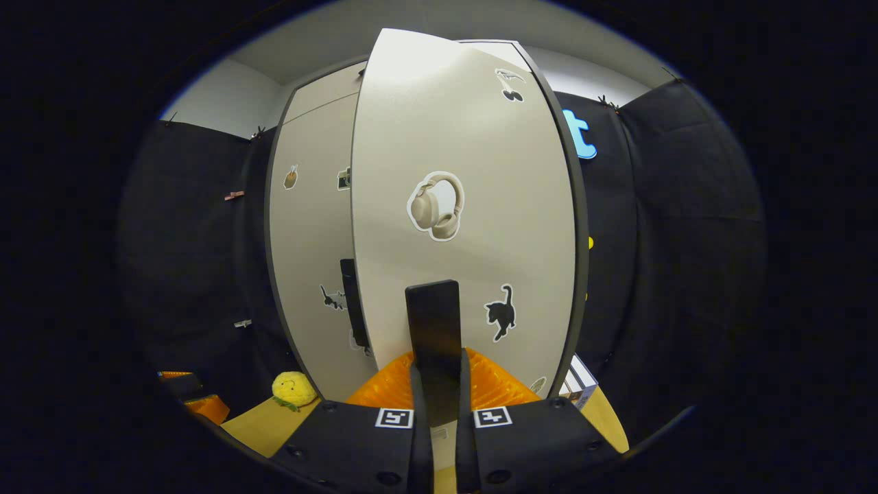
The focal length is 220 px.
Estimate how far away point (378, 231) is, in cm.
11.6
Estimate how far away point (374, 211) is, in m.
0.114
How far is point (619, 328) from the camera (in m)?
0.563
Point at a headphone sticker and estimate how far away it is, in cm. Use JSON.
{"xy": [440, 225], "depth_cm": 12.9}
